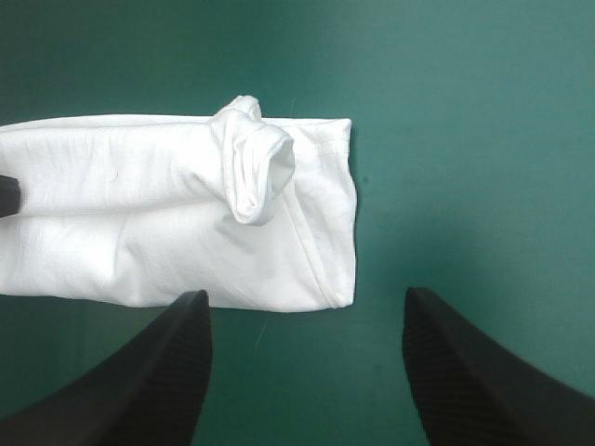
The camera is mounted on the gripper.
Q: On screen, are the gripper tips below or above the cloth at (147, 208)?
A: Below
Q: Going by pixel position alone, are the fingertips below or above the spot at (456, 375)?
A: Above
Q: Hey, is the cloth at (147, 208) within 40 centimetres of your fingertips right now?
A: Yes
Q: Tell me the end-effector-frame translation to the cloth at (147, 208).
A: Left by 9.5 centimetres, down by 3.2 centimetres, forward by 16.3 centimetres
